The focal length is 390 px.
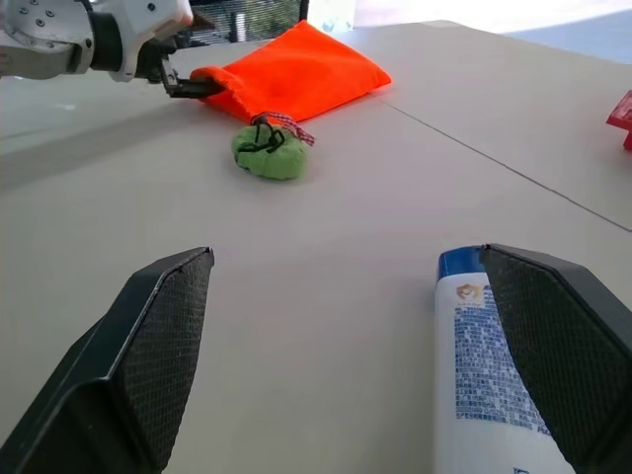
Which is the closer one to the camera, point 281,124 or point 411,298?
point 411,298

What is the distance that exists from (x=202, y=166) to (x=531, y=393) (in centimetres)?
29.8

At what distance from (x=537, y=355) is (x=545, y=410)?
0.01 m

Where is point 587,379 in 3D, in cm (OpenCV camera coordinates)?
(4.6, 2.4, 6.4)

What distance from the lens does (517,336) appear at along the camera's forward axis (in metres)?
0.08

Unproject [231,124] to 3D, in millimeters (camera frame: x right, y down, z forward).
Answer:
(-81, -114, 396)

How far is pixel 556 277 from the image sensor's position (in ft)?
0.24

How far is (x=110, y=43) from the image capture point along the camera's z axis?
0.32 m

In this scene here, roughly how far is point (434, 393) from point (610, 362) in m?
0.11

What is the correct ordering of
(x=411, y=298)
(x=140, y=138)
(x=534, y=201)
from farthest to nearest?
(x=140, y=138)
(x=534, y=201)
(x=411, y=298)

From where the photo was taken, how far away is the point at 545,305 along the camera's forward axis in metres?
0.07

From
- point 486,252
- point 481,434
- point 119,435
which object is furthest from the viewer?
point 481,434

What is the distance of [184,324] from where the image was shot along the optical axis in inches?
3.14

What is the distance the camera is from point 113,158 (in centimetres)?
33.8

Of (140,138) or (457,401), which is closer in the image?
(457,401)

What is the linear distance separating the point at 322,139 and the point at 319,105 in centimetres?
5.9

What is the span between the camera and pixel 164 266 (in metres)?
0.08

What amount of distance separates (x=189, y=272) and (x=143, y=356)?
2.5cm

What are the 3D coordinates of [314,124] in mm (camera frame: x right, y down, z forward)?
(3, -114, 396)

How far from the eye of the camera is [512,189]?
293mm

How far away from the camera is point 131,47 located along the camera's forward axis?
1.071 feet

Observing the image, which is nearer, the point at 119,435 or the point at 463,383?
the point at 119,435

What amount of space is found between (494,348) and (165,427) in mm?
134
